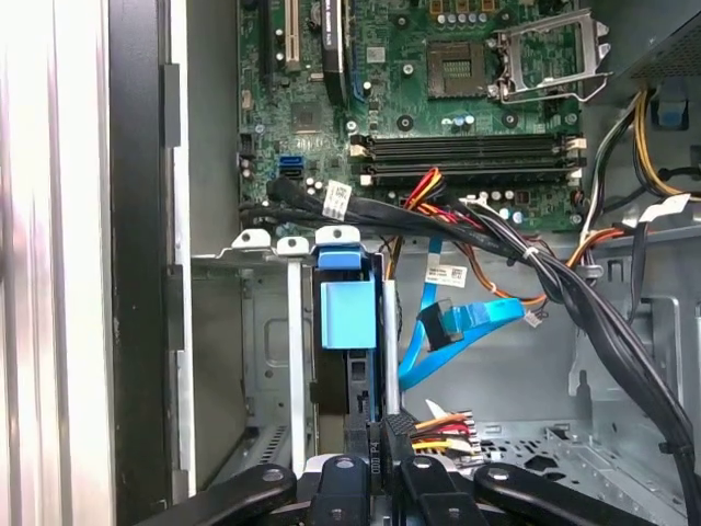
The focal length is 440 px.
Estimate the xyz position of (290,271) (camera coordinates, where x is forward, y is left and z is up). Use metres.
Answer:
(0.174, 0.023, -0.001)

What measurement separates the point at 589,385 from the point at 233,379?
0.227 metres

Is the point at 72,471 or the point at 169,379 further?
the point at 72,471

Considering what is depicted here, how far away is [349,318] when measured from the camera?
0.170 metres

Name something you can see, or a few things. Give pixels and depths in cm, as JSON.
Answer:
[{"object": "disk", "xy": [347, 329], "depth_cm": 17.0}, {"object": "motherboard", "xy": [438, 89], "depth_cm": 31.1}]

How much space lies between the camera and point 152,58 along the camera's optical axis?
15.8 centimetres

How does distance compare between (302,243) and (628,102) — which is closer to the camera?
(302,243)

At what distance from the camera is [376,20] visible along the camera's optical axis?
31.6cm

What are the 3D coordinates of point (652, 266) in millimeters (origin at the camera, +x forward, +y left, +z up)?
(235, -166, 0)

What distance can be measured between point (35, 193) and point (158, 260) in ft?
0.856

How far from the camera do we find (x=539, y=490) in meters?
0.103

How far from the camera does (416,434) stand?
17.0cm

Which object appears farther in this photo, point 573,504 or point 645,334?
point 645,334

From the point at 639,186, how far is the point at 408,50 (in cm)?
19.5

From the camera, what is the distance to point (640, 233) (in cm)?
23.4

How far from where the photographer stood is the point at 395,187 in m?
0.308

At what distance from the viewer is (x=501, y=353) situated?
0.323m

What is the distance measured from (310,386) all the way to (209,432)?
0.310 feet
